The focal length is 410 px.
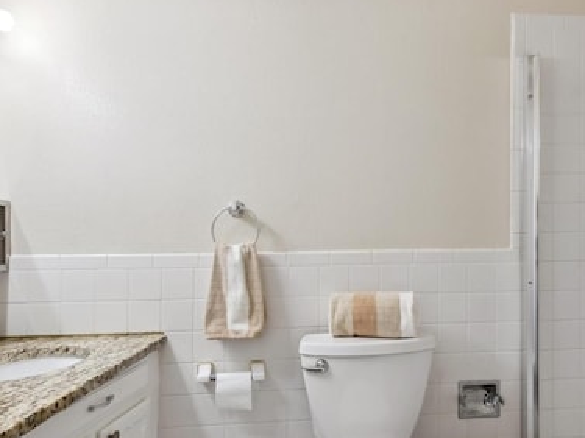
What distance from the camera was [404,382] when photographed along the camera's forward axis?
4.30 ft

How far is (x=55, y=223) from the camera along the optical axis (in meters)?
1.51

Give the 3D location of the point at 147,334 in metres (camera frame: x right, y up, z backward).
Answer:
(-0.53, -0.43, -1.46)

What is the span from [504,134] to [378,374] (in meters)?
1.06

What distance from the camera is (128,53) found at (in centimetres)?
159

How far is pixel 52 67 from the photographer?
5.17ft

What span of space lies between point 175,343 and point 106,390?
0.39 meters

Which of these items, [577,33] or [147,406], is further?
[577,33]

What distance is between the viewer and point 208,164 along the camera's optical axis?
1560 millimetres

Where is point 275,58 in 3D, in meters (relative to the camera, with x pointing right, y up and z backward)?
(-0.06, 0.60, -1.62)

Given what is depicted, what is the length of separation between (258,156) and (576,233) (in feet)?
4.17

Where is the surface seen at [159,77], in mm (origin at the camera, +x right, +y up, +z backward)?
(-493, 516, -1587)

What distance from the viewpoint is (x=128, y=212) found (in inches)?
60.2

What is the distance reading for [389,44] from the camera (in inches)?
64.6

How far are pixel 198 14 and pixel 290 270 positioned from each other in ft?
3.34

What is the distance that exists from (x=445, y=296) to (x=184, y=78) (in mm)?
1289

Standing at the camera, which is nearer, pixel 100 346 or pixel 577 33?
pixel 100 346

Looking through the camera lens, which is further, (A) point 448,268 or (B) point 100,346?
(A) point 448,268

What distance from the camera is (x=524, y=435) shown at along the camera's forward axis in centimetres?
149

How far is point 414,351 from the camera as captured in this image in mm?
1323

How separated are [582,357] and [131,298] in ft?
5.75
